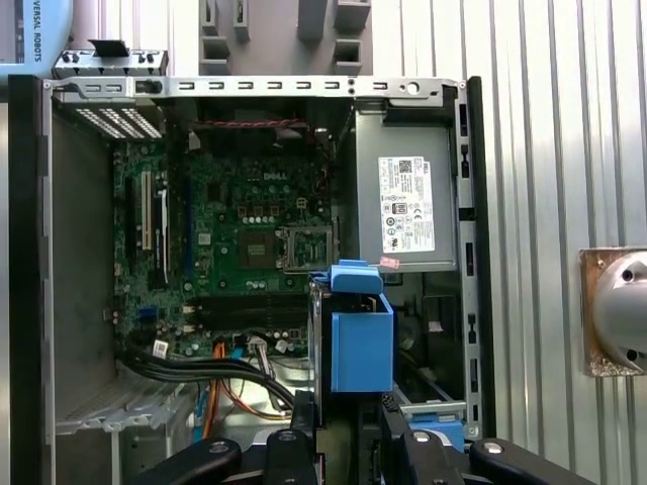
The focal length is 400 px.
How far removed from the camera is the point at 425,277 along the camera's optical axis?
0.470 m

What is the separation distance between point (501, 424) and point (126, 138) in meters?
0.551

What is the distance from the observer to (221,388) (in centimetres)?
38.9

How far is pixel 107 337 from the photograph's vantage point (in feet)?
1.394

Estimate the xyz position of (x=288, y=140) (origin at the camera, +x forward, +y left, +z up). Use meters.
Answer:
(0.358, 0.031, 0.095)

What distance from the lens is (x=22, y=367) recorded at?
282mm

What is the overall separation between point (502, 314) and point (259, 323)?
295 millimetres

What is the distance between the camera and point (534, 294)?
1.616ft

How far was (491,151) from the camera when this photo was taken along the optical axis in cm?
49.4

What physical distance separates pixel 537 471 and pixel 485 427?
0.247m

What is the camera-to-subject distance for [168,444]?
12.26 inches

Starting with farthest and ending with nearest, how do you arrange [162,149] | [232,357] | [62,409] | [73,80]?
[162,149] → [232,357] → [62,409] → [73,80]

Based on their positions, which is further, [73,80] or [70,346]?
[70,346]

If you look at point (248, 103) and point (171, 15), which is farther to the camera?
point (171, 15)

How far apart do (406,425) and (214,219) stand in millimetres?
371

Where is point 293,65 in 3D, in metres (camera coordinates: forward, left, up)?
(0.475, 0.036, 0.217)

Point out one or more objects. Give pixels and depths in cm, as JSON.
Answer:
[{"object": "green motherboard", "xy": [244, 222], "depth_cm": 45.2}]

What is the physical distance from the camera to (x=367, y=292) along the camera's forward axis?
0.446 feet
